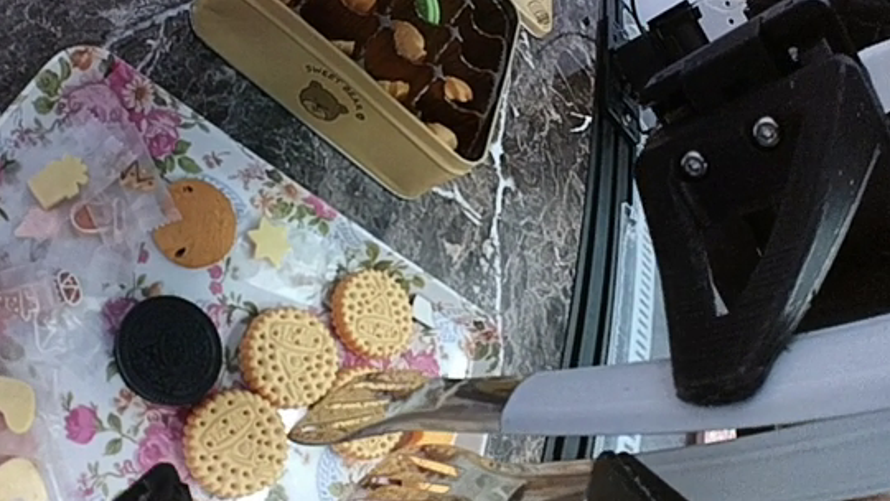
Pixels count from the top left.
Question: If the robot turned its wrist camera as little as possible so that the golden cookies ended up dead centre, would it turn left or right?
Answer: left

Question: Scanning the gripper right-to-left across the camera view, does it line up with the golden cookies before or after crossing where it is now?
Answer: after

